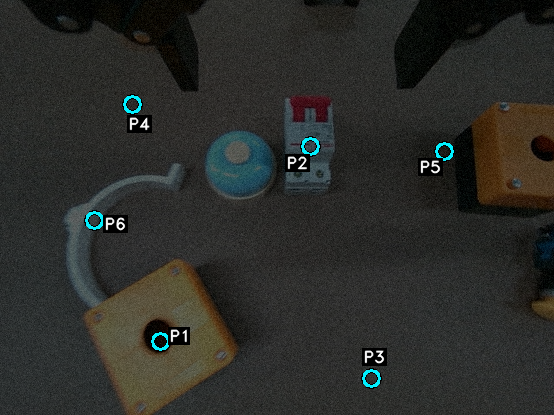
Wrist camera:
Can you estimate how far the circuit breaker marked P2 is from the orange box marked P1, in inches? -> Looks like 6.8 in.
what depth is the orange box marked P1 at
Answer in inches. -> It's 8.7 in away.
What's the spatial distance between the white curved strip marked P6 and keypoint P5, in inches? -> Around 13.0 in, point to point.
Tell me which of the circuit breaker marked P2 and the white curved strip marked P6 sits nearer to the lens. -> That's the circuit breaker.
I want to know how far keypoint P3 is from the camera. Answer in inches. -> Depth: 10.6 in.
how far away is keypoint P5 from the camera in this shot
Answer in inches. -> 12.7 in from the camera.
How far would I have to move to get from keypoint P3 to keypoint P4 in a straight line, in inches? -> Around 13.0 in, point to point.
